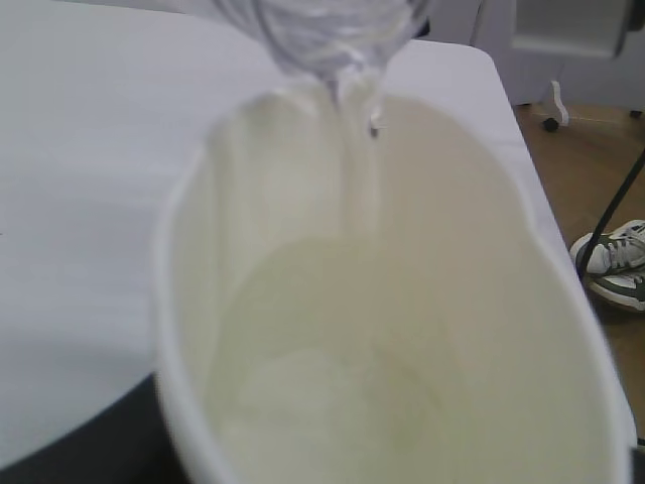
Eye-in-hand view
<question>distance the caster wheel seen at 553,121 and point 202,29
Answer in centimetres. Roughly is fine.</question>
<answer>152 cm</answer>
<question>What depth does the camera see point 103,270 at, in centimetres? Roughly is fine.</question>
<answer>23 cm</answer>
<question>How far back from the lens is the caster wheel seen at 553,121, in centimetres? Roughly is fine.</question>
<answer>167 cm</answer>
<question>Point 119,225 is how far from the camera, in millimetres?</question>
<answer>254 mm</answer>
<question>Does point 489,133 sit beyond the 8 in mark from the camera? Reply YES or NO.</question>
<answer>YES</answer>
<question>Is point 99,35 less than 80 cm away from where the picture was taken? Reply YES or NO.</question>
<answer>YES</answer>
